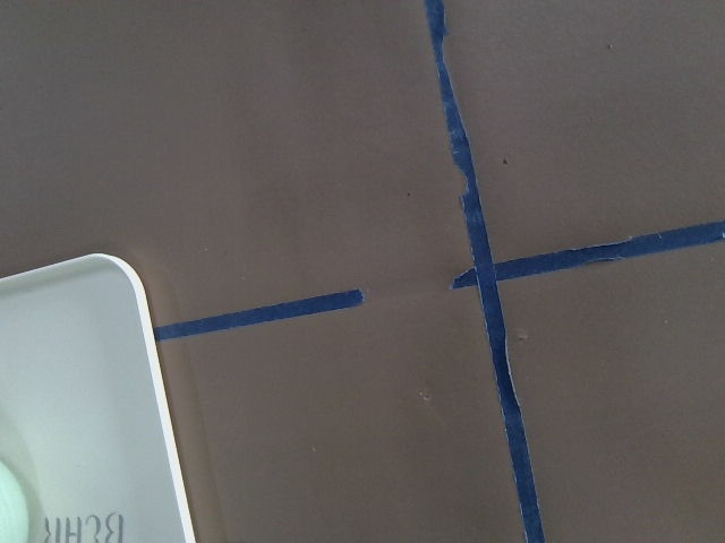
Taking depth into account, point 121,462 and point 45,299 are 5.2 inches apart.
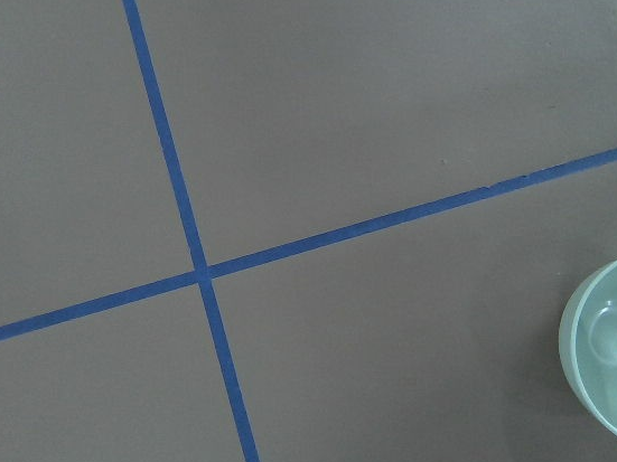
Taking depth into account, point 398,300 and point 411,305 are 0.4 inches apart.
